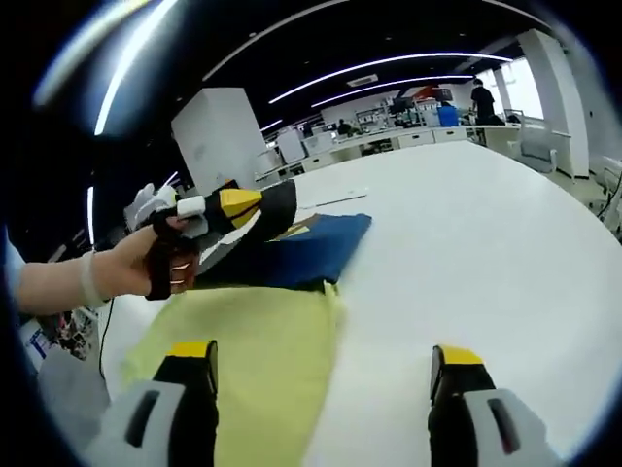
What's the straight distance from the navy garment near 311,249 over to the template near 333,201 in mm? 204 mm.
distance from camera to the spot at 262,175 in mm? 2515 mm.
which is deeper the spot at 184,269 or the template near 333,201 The template near 333,201.
Can you tell me whether the navy garment near 311,249 or the spot at 344,111 is closer to the camera? The navy garment near 311,249.
What is the direct line distance between the white desk near 487,253 and the spot at 239,197 in mm? 267 mm.
Which one's nearer, the white desk near 487,253 or the spot at 448,195? The white desk near 487,253.
For this image, is the spot at 253,296 less than 110 mm away from the camera? No.
